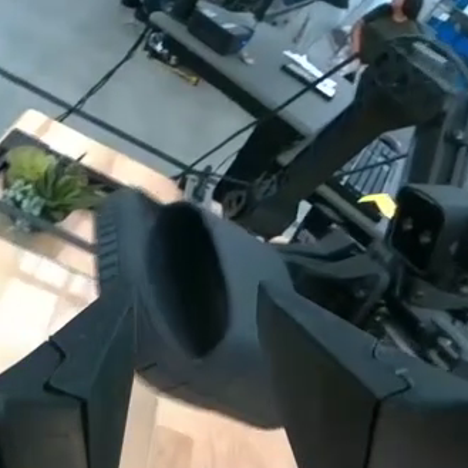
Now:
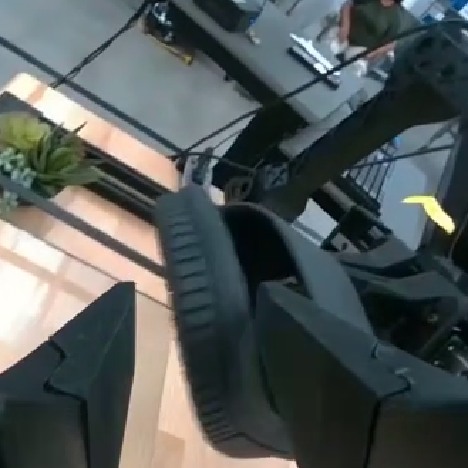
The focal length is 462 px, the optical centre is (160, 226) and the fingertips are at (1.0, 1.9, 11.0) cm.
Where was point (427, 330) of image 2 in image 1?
[357, 304]
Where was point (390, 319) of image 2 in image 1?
[330, 298]
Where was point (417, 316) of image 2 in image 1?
[349, 293]
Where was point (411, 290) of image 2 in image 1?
[342, 271]
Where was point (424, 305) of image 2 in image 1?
[353, 282]
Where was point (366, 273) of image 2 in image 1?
[306, 259]
